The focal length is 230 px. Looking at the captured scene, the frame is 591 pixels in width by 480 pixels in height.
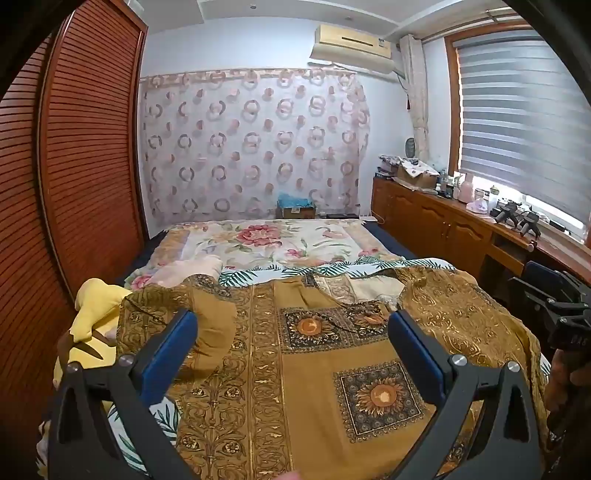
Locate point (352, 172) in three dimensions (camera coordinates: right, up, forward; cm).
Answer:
(60.3, 74.8, 220.3)

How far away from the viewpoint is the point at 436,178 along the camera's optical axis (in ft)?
5.390

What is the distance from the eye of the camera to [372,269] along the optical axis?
1.570 feet

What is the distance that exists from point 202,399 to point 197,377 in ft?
0.098

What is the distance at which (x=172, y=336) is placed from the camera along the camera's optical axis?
0.257 ft

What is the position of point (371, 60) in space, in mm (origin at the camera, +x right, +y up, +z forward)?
(773, 1850, 1601)

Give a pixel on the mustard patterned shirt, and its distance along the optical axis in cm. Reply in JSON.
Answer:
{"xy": [325, 355], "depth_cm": 27.1}

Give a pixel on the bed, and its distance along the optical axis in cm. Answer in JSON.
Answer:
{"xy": [281, 236], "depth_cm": 133.9}

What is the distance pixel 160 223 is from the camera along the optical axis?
204.4cm

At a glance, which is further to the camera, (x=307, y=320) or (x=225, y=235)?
(x=225, y=235)

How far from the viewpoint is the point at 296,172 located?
7.018 feet

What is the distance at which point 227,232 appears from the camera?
137.3 cm

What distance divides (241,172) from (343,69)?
1.500m

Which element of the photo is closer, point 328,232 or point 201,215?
point 328,232

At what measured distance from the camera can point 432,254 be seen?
1.535 meters

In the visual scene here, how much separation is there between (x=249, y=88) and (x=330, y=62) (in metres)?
0.857

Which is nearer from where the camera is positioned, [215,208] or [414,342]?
[414,342]

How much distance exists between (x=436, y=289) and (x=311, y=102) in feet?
6.833

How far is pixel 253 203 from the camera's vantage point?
2175 mm
